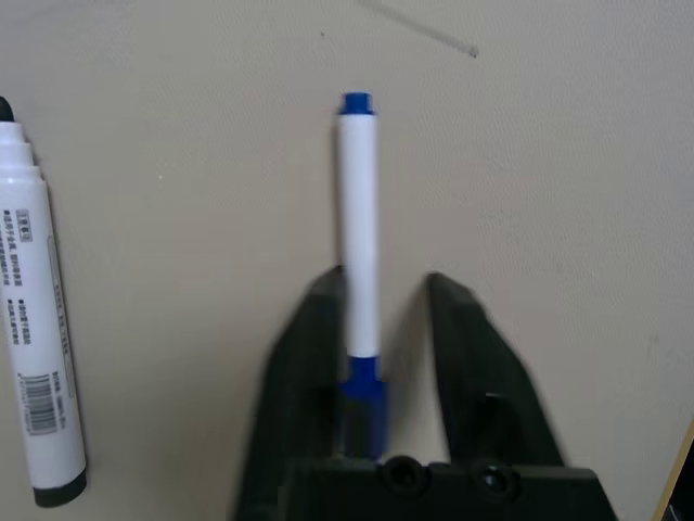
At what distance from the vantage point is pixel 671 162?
0.434ft

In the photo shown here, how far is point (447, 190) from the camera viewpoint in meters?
0.131

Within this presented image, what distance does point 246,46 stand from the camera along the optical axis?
0.118 m

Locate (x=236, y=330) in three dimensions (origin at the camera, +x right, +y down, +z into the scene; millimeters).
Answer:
(-36, 22, 139)

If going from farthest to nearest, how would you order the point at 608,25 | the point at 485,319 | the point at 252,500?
the point at 608,25, the point at 485,319, the point at 252,500

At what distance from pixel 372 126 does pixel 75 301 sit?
0.353 ft

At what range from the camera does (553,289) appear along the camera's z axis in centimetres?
14.1

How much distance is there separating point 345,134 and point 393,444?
4.28 inches

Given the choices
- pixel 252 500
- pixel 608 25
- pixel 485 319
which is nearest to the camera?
pixel 252 500

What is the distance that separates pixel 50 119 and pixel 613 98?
0.542 ft

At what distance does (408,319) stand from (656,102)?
0.331 feet

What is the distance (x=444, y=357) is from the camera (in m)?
0.104

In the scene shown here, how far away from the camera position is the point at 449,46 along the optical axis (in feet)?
0.396

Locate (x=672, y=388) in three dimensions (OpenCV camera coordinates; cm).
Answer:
(11.9, 4.6, 15.4)

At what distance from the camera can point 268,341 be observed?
0.461ft

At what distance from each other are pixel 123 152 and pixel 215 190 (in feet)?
0.093

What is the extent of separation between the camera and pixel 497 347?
0.093 metres

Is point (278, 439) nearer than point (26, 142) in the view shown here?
Yes

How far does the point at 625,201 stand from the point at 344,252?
0.092 m

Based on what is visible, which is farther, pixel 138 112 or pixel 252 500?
pixel 138 112

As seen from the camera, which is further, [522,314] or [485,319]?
[522,314]

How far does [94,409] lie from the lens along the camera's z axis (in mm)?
143

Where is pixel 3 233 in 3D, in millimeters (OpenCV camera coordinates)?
(-96, -8, 118)
